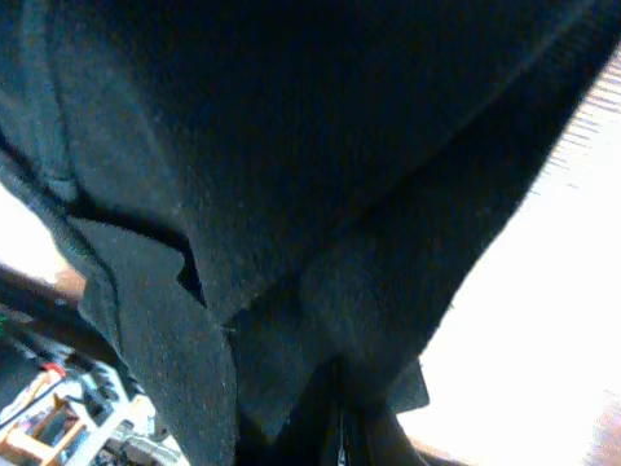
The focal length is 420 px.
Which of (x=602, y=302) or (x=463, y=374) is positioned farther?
(x=463, y=374)

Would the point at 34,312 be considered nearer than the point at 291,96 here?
No

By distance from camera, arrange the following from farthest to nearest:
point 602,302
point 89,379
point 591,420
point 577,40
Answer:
point 89,379, point 591,420, point 602,302, point 577,40

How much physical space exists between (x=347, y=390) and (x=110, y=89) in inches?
5.34

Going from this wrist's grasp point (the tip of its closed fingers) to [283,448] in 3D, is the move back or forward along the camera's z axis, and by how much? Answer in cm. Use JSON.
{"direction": "back", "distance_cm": 3.6}

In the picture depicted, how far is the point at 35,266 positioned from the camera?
0.320 metres

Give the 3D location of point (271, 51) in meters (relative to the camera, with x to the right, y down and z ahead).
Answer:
(-0.011, -0.053, 0.123)

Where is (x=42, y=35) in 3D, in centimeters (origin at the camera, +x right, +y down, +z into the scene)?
(-10.0, -7.4, 16.3)

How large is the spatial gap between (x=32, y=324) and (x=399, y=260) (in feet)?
1.036

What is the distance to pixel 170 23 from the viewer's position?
0.131m

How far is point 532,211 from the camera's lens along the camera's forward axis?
138 millimetres

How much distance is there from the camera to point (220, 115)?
13.4 centimetres

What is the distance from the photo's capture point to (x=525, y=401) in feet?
0.658

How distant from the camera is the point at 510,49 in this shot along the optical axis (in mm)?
104

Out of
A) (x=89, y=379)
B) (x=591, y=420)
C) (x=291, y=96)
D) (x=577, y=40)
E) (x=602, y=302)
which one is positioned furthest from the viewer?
(x=89, y=379)

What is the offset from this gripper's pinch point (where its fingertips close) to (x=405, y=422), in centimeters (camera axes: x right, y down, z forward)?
(5.3, 8.4, 16.3)

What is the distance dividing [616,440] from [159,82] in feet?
0.831

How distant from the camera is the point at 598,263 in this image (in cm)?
14.0

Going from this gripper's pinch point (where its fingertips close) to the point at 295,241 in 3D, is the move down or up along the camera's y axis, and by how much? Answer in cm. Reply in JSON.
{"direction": "up", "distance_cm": 3.2}

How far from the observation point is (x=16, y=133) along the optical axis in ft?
0.713

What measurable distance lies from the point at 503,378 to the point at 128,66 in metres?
0.205

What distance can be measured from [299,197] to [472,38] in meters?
0.067

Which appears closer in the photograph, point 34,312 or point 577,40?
point 577,40

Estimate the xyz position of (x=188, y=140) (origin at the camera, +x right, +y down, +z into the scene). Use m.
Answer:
(-0.039, -0.030, 0.140)

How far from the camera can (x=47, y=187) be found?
225 mm

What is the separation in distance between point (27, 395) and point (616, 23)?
41.9 cm

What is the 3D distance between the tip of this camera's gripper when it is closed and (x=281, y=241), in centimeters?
5.7
